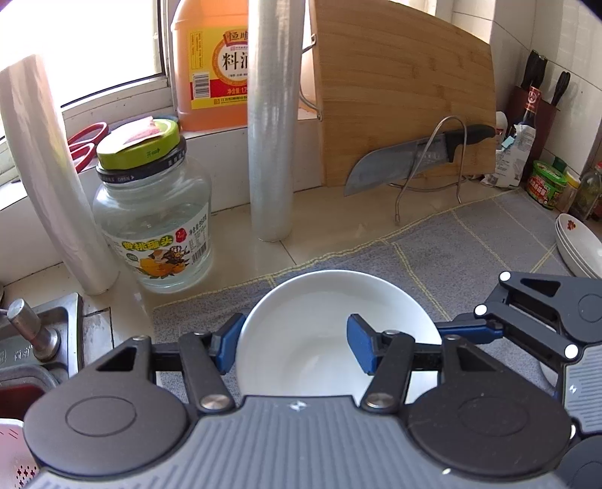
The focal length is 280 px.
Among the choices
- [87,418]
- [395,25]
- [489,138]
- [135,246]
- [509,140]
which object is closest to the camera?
[87,418]

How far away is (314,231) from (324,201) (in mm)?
66

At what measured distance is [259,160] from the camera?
0.833 feet

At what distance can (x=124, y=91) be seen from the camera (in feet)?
0.94

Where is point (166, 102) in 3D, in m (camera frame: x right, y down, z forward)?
(-0.186, -0.212, 0.325)

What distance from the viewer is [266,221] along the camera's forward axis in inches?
12.05

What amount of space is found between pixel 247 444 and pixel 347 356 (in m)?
0.13

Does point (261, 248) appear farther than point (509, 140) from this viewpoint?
No

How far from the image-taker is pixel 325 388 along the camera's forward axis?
14.8 centimetres

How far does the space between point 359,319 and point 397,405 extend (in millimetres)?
85

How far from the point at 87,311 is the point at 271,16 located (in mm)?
328

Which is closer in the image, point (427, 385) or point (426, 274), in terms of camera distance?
point (427, 385)

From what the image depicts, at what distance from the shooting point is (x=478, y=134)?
13.28 inches

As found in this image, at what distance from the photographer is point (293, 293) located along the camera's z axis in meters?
0.16

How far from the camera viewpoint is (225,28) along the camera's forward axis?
0.703ft

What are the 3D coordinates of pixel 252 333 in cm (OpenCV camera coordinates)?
(-2.3, 4.1, 13.6)

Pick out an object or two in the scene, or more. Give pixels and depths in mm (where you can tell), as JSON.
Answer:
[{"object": "sink", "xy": [41, 339]}, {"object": "grey mat", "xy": [470, 241], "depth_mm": 345}, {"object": "bamboo cutting board", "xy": [406, 94], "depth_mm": 297}, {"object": "glass jar", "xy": [154, 226]}, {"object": "orange bottle", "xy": [211, 68], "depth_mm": 242}, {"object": "cleaver", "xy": [395, 162], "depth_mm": 322}]

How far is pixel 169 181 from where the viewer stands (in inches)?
8.00
